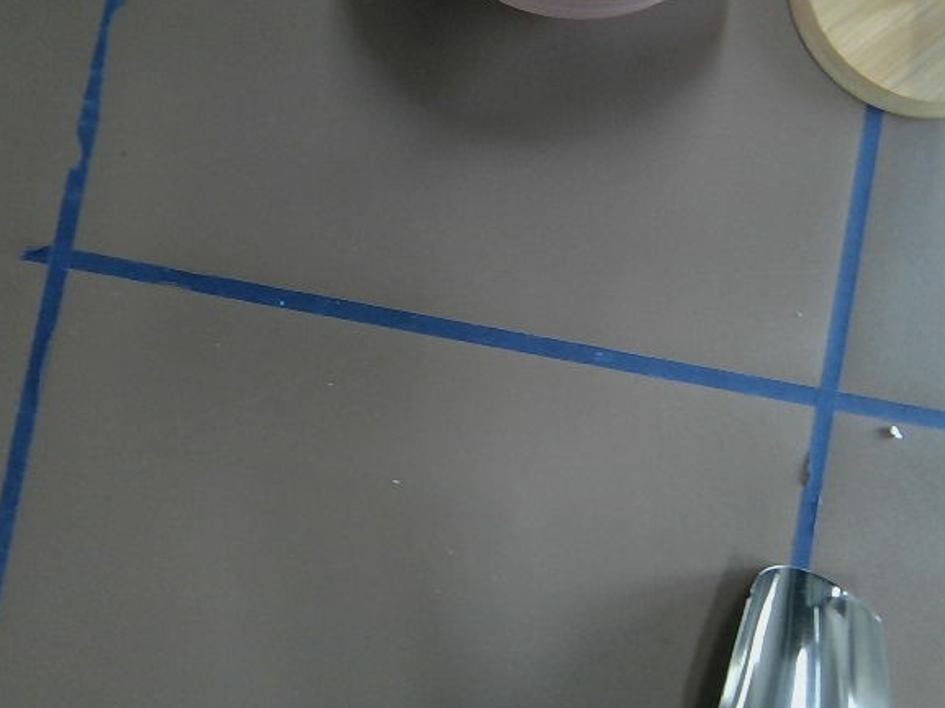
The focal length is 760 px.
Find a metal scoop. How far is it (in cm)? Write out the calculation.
Position in the image: (808, 649)
Opposite edges: (737, 640), (881, 640)
Size in pixels = 881 − 737 = 144 px
True size ≈ 7.4 cm
Distance from the camera = focal length × true size ÷ size in pixels = 760 × 7.4 ÷ 144 = 39.1 cm
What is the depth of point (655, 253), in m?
0.397
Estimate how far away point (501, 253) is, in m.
0.393
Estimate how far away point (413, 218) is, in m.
0.391
